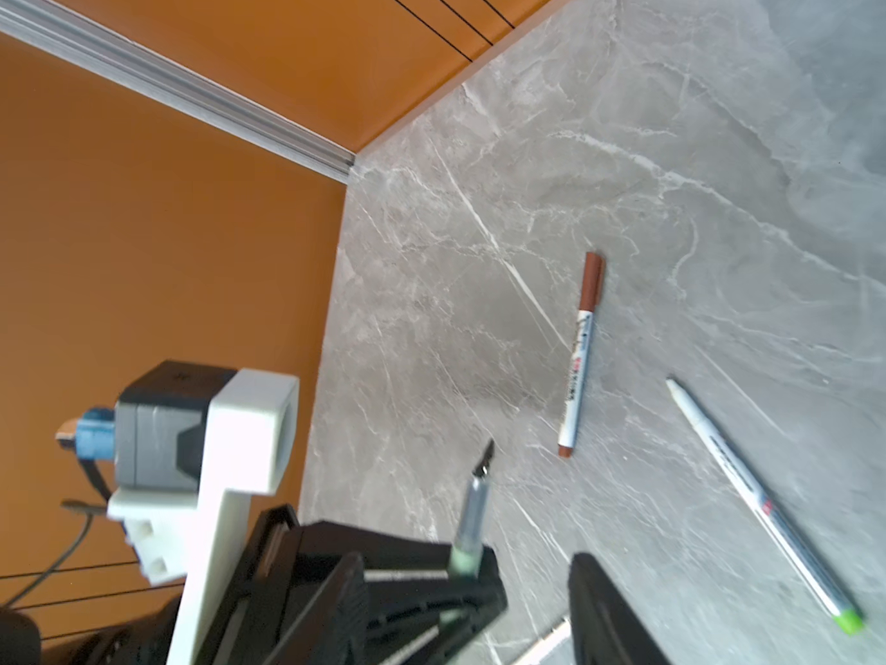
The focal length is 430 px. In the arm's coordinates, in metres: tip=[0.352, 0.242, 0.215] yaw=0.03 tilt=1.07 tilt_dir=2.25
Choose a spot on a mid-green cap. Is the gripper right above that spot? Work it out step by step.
Mid-green cap: pixel (848, 620)
Where the gripper would land: (757, 524)
Gap right in the picture: about 0.031 m
Gap up in the picture: about -0.033 m
Picture right, in the arm's axes = (cos(yaw), sin(yaw)) = (cos(0.03), sin(0.03)) = (1.000, 0.030)
Picture up, in the arm's axes = (-sin(yaw), cos(yaw)) = (-0.030, 1.000)
Move = gap right * picture right + gap up * picture up = 0.031 * (1.000, 0.030) + (-0.033) * (-0.030, 1.000) = (0.032, -0.032) m
Target = tip + move = (0.352, 0.242) + (0.032, -0.032) = (0.384, 0.210) m
Length of the move = sqrt(0.032^2 + (-0.032)^2) = 0.045 m
Lined up (within 0.02 m)? 0.045 >= 0.02, so no
